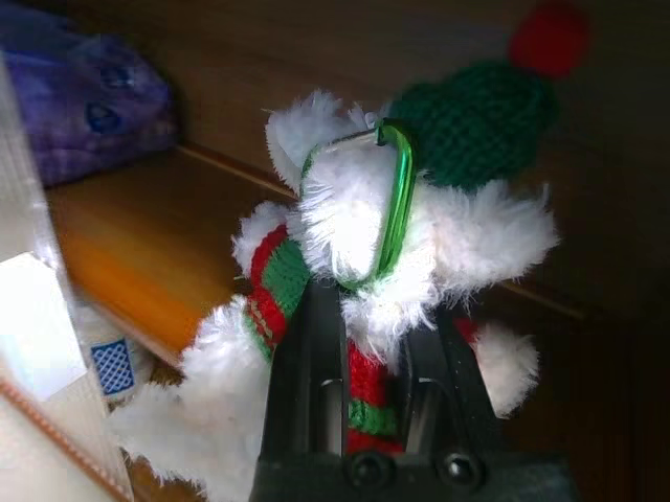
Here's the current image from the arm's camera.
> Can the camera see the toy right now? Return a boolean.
True
